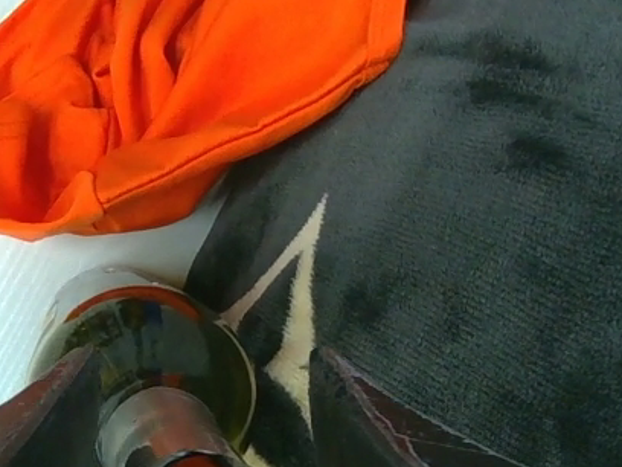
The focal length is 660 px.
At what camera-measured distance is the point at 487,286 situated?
216 millimetres

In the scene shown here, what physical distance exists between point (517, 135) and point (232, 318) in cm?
13.9

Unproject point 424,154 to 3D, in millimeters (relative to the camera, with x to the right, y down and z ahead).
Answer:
(40, -28, 251)

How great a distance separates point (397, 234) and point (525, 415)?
7.4 cm

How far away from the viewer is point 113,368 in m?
0.170

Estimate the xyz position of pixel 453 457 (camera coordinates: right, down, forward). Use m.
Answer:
(0.018, 0.029, 0.087)

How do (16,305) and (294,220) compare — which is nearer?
(294,220)

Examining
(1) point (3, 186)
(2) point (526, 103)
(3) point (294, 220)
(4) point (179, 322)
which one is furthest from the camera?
(1) point (3, 186)

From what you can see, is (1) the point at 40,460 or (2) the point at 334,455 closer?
(1) the point at 40,460

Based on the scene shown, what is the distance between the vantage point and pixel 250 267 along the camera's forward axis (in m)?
0.304

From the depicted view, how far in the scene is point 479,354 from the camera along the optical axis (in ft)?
0.686

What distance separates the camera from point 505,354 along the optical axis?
0.677 feet

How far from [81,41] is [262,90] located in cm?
11.7

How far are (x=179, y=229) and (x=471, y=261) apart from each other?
199 millimetres

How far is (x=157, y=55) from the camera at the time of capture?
32.3 cm

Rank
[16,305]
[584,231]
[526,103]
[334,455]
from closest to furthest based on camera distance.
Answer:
1. [334,455]
2. [584,231]
3. [526,103]
4. [16,305]

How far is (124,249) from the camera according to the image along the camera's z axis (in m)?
0.370

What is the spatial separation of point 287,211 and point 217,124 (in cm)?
4.9

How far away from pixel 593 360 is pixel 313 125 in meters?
0.158

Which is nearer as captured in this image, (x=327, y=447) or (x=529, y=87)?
(x=327, y=447)

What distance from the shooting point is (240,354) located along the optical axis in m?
0.200

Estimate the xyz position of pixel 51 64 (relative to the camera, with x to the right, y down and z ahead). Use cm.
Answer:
(-14.1, -9.2, 34.8)

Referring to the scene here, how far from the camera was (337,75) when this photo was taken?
0.289m
